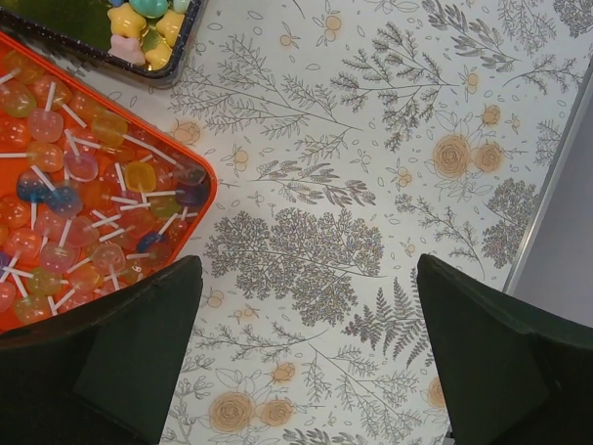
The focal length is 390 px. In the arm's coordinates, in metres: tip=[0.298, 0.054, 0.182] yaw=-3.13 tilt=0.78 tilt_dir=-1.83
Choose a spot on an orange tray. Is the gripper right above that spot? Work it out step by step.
Orange tray: pixel (14, 166)
Spot straight below the gripper: (257, 211)
Offset right in the picture ≈ -0.170 m
Offset up in the picture ≈ 0.037 m
Picture right, in the arm's axes = (cos(yaw), sin(yaw)) = (cos(-3.13), sin(-3.13)) = (-1.000, -0.012)
Picture up, in the arm's axes = (-sin(yaw), cos(yaw)) = (0.012, -1.000)
Move = offset right × picture right + offset up × picture up = -0.170 × (-1.000, -0.012) + 0.037 × (0.012, -1.000) = (0.170, -0.035) m
Goal = tip + move = (0.298, 0.054) + (0.170, -0.035) = (0.468, 0.019) m
Length of the move = √(0.170² + (-0.035)²) = 0.174 m
Lined up (within 0.02 m)? 0.174 ≥ 0.02, so no
